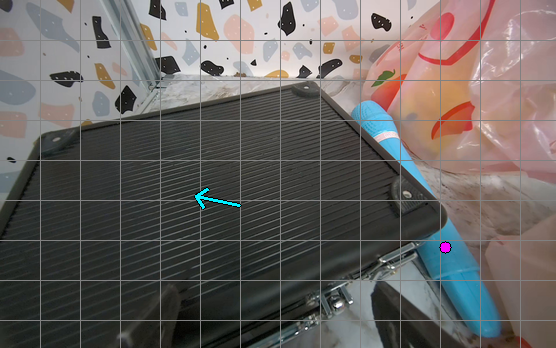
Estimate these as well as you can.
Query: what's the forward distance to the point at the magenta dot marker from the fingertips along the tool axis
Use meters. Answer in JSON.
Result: {"answer_m": 0.051}
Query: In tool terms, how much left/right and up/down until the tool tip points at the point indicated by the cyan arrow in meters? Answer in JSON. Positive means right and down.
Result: {"right_m": -0.057, "down_m": -0.015}
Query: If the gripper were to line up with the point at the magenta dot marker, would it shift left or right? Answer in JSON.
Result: {"answer": "right"}
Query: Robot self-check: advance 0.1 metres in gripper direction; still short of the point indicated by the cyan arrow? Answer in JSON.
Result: {"answer": false}
